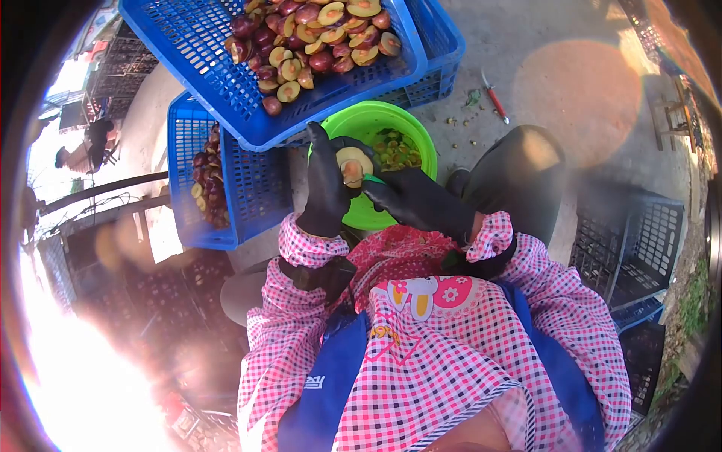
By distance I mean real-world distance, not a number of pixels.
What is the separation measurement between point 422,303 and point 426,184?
14.4cm

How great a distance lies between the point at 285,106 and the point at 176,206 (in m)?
0.58

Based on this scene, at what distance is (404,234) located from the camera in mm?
496

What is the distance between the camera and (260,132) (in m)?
0.43

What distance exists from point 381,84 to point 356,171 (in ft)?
0.53

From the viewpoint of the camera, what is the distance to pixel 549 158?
0.739 ft

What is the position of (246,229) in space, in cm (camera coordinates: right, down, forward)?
(-36.1, -0.9, 59.7)

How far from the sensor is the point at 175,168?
23.20 inches

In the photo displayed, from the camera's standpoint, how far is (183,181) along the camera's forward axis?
0.63m

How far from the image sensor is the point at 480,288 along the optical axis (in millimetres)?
239

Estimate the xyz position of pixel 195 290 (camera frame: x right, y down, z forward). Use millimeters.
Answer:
(-768, 254, 767)

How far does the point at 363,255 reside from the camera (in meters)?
0.48

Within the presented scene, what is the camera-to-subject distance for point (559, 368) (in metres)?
0.12

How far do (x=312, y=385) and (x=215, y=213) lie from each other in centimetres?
77.6

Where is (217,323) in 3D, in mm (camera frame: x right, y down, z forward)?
(-697, 411, 812)

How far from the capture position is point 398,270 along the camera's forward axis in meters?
0.35

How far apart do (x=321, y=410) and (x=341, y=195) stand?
0.25 m

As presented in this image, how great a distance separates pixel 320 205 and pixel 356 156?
0.258ft
